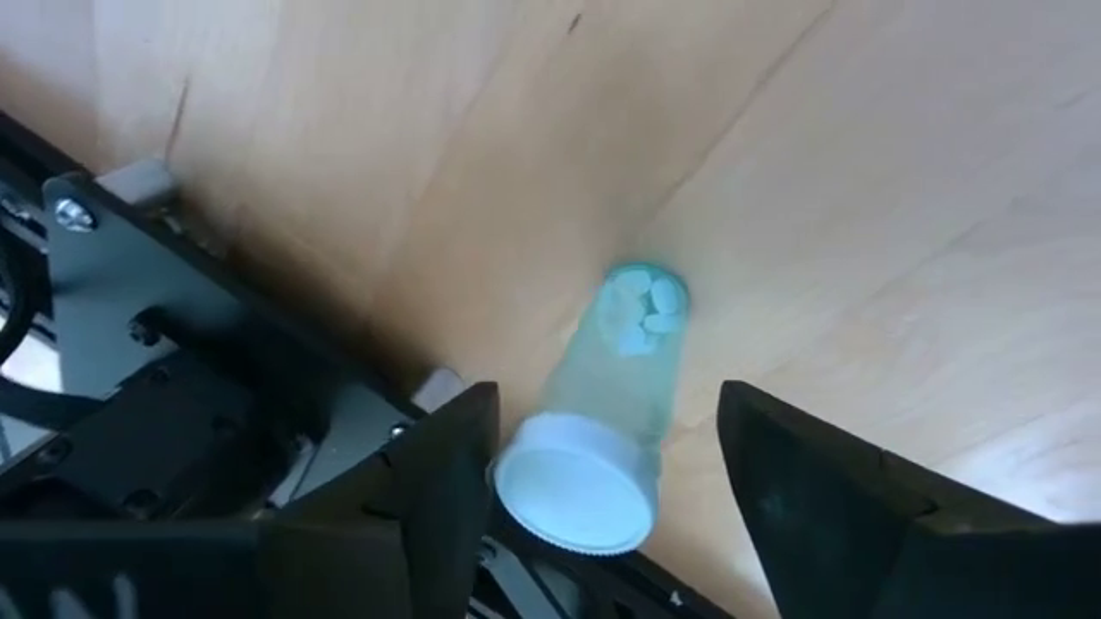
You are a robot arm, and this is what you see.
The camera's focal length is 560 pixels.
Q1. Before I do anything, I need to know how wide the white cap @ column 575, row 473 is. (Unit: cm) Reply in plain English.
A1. That'd be about 2.6 cm.

